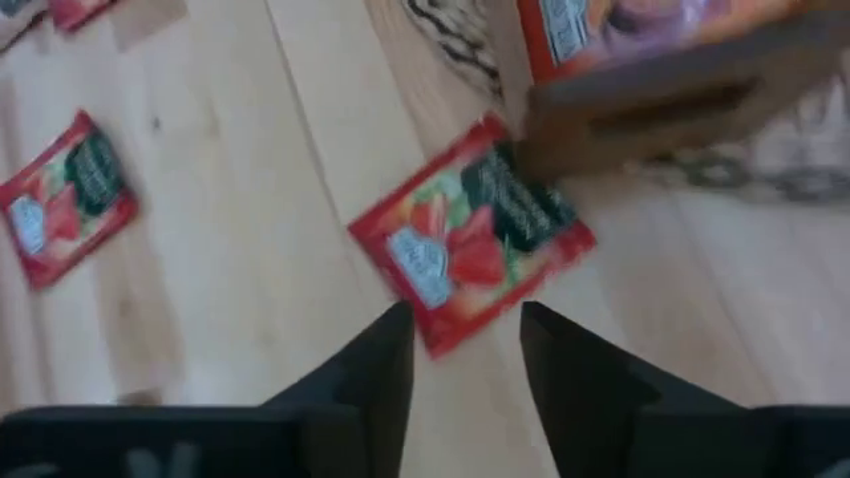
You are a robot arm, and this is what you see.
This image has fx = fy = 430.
Prompt: How much further along its pointing direction must the tool tip go to reach the level of the red sachet near [472, 238]? Answer in a sentence.
Response: Along the tool axis, the red sachet near [472, 238] sits beyond the tool tip by 0.060 m.

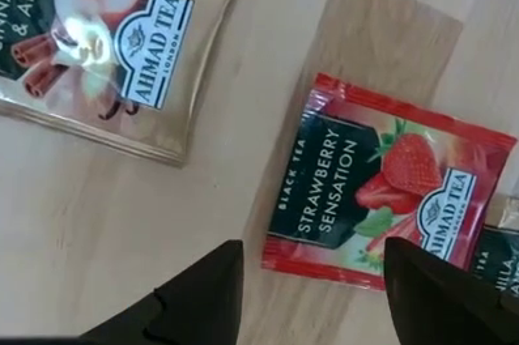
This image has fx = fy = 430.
Prompt: How much further along its pointing direction must the tool tip go to reach the level of the red strawberry tea sachet near [387, 195]? Answer in a sentence.
Response: Along the tool axis, the red strawberry tea sachet near [387, 195] sits beyond the tool tip by 0.037 m.

